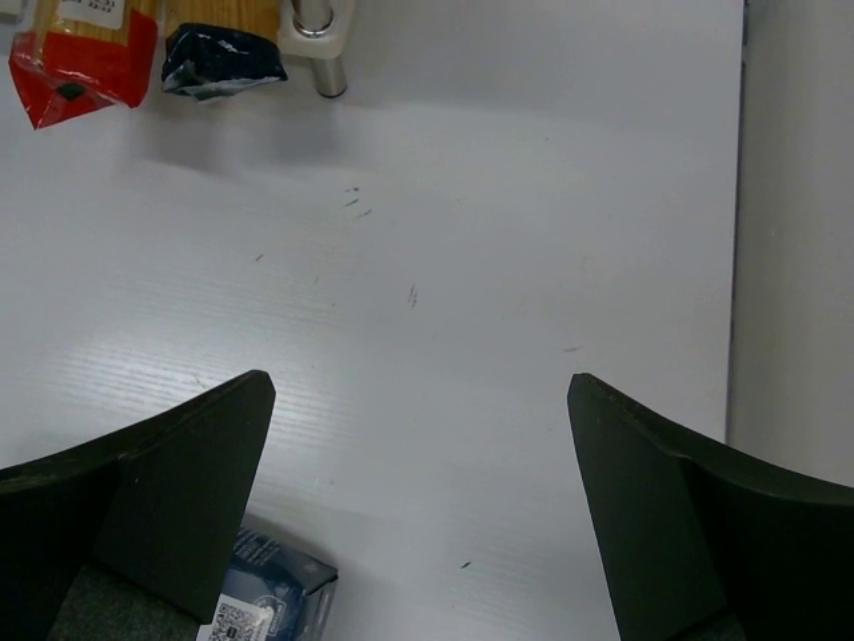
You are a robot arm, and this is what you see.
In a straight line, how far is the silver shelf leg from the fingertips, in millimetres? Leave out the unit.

333

